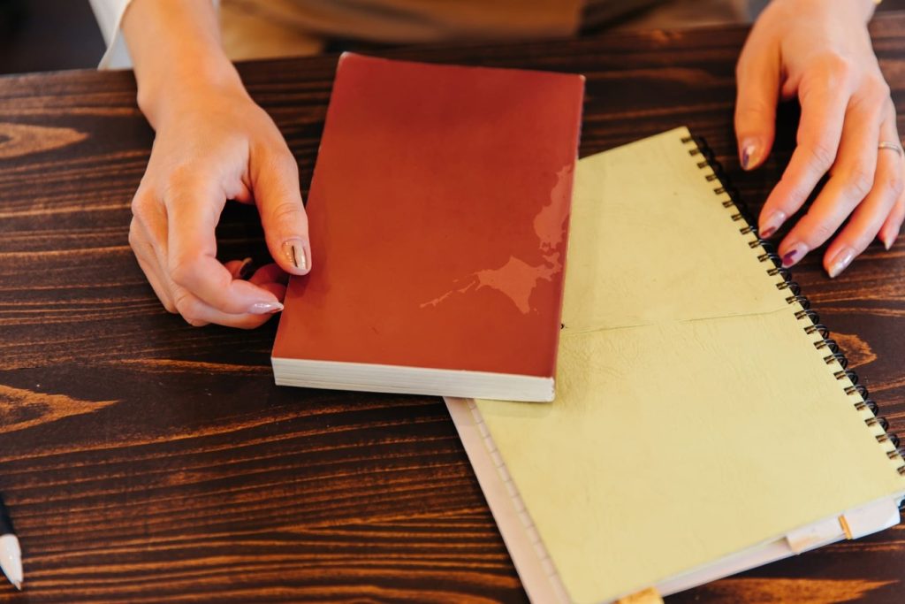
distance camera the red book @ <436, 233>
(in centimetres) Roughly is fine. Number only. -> 64
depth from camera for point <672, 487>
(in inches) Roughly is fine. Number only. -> 23
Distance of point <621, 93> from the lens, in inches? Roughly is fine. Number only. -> 30
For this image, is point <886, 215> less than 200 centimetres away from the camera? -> yes
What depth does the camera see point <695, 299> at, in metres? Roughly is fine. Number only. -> 0.65
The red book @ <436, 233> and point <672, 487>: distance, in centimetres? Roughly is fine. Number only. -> 18
